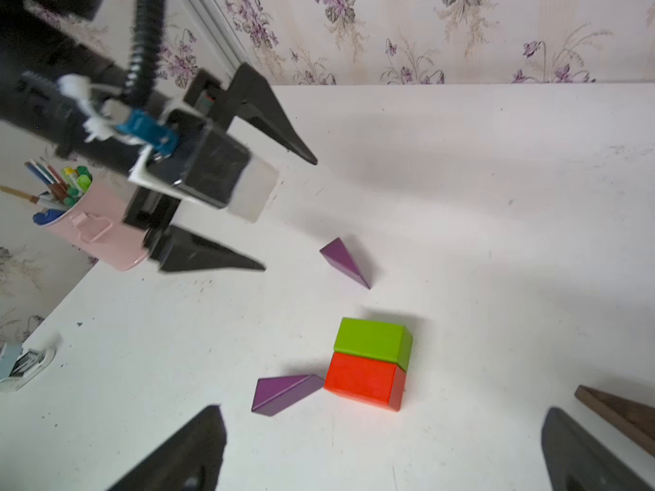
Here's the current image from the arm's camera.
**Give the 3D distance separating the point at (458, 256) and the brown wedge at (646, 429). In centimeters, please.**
17.6

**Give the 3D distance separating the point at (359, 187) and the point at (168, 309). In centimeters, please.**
29.5

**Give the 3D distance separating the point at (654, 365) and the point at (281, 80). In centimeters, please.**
77.6

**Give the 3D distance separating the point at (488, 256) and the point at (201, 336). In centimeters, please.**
33.5

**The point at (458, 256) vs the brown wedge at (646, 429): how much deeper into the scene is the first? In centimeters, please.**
14.3

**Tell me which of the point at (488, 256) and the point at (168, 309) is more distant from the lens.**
point at (168, 309)

